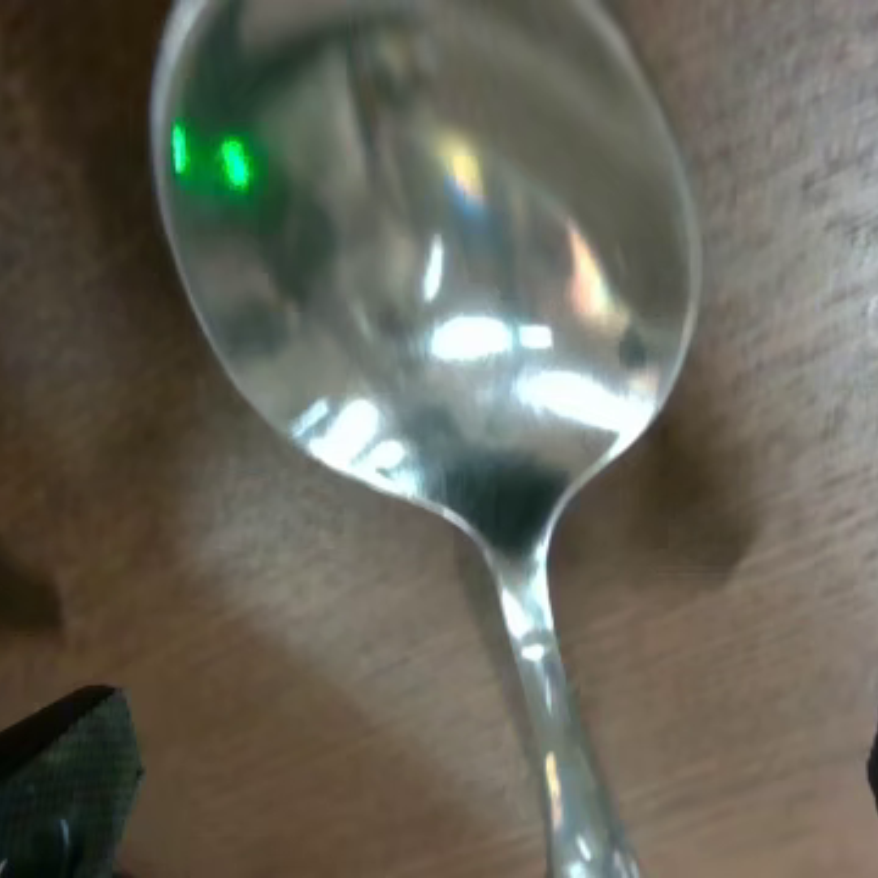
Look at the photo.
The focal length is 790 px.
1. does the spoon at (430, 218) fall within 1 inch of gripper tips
no
